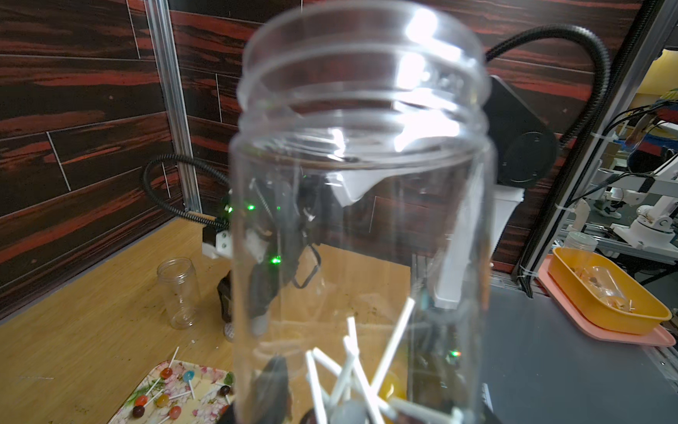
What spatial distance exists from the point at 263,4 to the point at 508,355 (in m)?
0.87

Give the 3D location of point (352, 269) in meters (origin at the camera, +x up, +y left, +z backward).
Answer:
(-0.019, -0.005, -0.089)

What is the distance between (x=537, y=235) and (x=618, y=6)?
1.445ft

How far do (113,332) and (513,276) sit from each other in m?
0.90

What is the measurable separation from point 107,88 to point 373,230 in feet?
2.51

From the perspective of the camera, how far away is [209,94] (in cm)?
71.7

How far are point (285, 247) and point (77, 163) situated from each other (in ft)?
2.30

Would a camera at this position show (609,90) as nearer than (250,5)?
Yes

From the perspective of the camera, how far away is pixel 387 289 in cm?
9.0

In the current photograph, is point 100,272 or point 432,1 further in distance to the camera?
point 100,272

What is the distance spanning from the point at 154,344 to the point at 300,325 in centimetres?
51.0

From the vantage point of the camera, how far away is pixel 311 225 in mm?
90

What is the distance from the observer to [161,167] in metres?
0.76

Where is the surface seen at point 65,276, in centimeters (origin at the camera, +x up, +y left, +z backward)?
(-12.5, 56.0, -56.0)

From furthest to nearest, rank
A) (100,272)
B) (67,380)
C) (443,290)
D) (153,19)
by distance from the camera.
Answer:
(153,19) > (100,272) > (67,380) > (443,290)

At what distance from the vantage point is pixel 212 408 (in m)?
0.38

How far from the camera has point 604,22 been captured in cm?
47.7

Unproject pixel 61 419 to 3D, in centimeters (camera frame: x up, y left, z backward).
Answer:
(-25.9, 37.0, -35.7)

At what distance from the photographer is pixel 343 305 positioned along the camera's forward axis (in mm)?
87

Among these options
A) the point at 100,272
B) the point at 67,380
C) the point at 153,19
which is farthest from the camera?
the point at 153,19

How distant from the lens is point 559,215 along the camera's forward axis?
58.3 cm

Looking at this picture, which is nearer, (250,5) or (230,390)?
(230,390)

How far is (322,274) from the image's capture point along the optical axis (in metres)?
0.09
